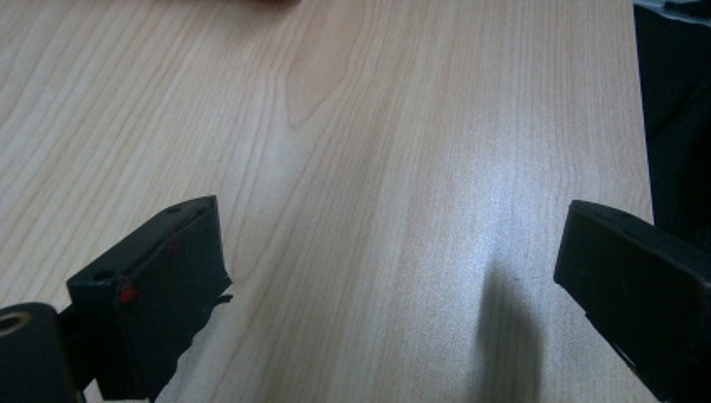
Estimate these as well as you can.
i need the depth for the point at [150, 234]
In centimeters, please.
The distance between the lens and the point at [150, 234] is 7.1 cm.
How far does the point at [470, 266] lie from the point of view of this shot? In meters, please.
Relative to the camera, the point at [470, 266] sits at a depth of 0.114 m.
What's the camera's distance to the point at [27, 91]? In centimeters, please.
The point at [27, 91] appears at a camera distance of 14.5 cm.
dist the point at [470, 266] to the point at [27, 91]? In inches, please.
Going straight from the point at [470, 266] to the point at [27, 91] covers 7.2 in.
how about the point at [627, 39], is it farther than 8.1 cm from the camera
Yes
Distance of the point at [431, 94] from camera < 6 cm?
No
